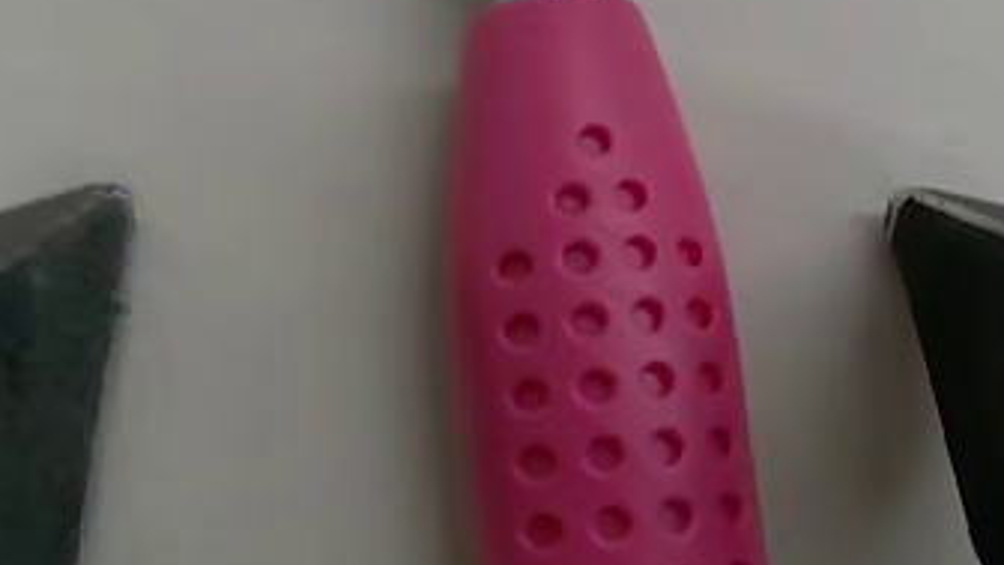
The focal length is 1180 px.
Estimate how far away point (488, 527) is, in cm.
8.6
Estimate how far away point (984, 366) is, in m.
0.084
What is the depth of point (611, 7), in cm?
9.3
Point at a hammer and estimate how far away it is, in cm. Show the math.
Location: (596, 345)
Edges: (450, 210), (699, 174)
Apparent span = √((699 − 450)² + (210 − 174)²) = 252 px
Real span ≈ 1.9 cm
Distance = focal length × real span / apparent span = 1180 × 1.9 / 252 = 8.9 cm
